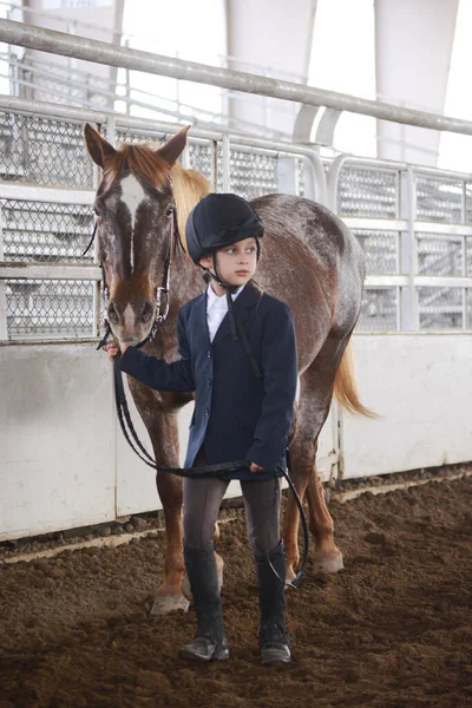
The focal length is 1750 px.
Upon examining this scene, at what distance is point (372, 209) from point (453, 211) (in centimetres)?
219

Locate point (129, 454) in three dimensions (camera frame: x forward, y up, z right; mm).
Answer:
(8156, -471, -499)

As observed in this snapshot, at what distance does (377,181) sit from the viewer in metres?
11.4

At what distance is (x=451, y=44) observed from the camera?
31.4 metres

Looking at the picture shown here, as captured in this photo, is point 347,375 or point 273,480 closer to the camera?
point 273,480

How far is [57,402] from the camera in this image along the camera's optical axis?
300 inches

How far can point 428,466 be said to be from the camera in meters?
11.3

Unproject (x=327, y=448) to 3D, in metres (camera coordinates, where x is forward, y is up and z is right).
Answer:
(10.01, -0.54, 0.52)

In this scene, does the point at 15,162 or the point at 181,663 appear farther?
the point at 15,162

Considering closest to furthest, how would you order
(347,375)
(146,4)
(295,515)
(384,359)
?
(295,515) < (347,375) < (384,359) < (146,4)

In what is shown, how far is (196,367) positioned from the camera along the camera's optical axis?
5071 mm

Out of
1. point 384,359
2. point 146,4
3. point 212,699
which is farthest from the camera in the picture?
point 146,4

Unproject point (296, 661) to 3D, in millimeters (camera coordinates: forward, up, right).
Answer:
(5025, -884, 175)

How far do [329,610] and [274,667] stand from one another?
4.27ft

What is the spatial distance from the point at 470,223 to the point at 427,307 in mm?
1132

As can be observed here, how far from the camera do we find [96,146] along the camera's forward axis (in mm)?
5802

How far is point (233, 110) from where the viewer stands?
102 ft

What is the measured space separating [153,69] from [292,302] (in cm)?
145

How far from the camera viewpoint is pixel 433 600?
20.9 feet

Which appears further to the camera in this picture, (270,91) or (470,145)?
(470,145)

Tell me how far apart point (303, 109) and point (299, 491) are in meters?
3.33

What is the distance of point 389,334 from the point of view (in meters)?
10.6

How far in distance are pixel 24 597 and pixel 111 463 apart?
170cm
